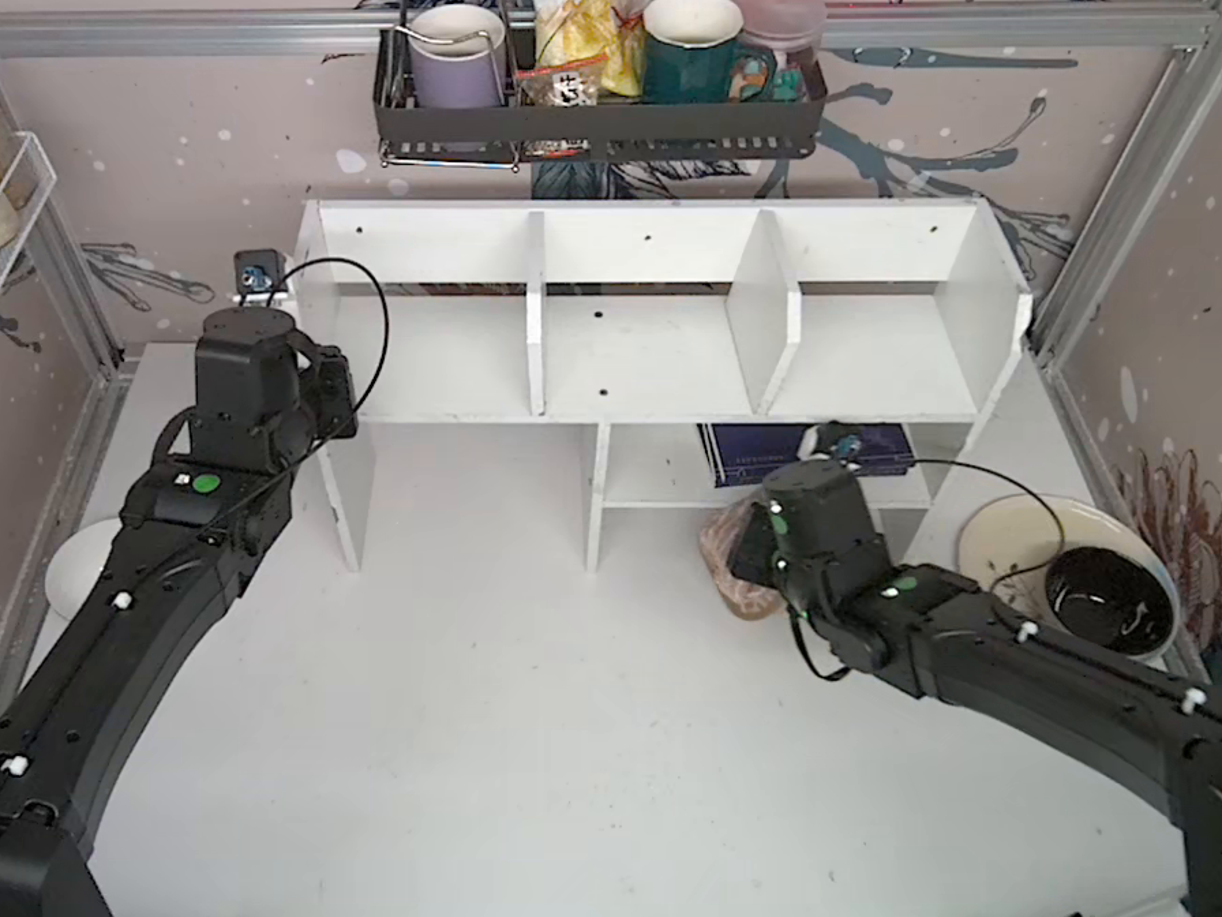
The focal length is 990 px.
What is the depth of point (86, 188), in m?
1.095
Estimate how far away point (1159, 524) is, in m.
1.078
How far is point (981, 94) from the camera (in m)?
1.059
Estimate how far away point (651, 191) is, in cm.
115.5
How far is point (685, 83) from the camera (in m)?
0.846
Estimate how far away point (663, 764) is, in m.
0.898
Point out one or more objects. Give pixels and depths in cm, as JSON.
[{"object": "small candy packet", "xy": [574, 83], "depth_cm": 85.9}, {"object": "green mug", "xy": [690, 42], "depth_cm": 80.9}, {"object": "purple mug", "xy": [456, 60], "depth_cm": 81.9}, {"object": "pink lidded clear jar", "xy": [786, 18], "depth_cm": 86.3}]
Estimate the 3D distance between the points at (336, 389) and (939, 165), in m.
0.771
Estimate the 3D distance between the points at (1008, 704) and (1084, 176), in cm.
80.2
